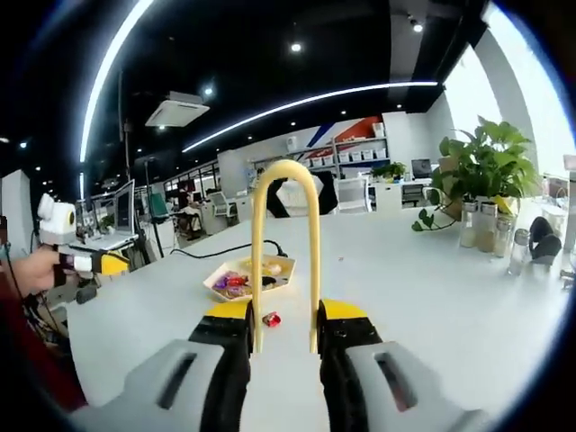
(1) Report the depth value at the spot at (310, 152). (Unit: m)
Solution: Approx. 5.02 m
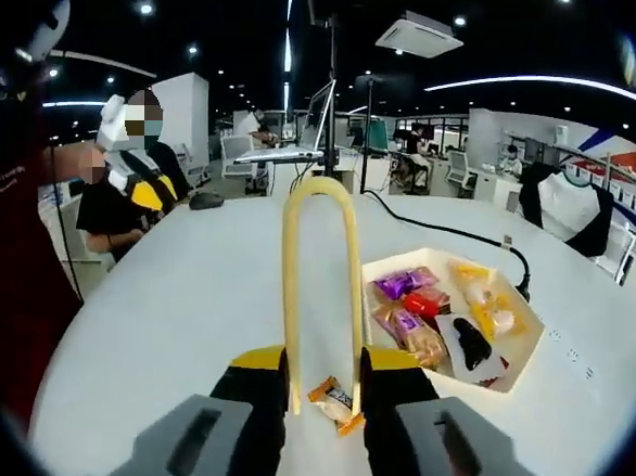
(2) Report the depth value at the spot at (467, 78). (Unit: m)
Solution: Approx. 2.77 m
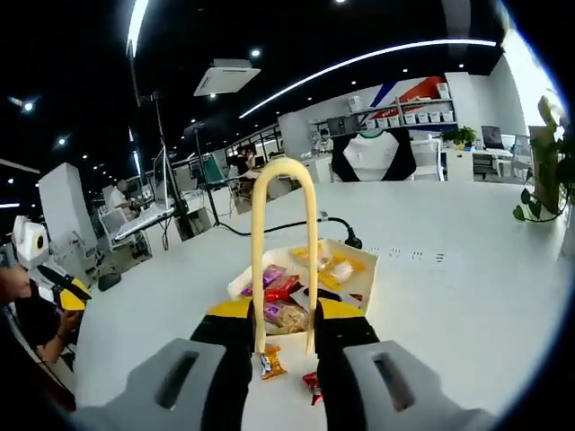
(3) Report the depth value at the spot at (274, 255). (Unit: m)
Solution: Approx. 0.34 m
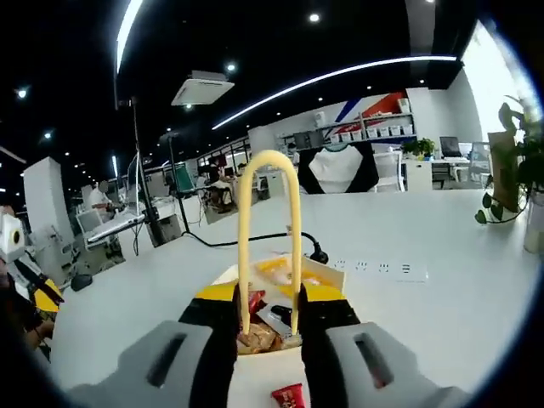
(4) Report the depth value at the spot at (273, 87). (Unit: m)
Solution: Approx. 3.52 m
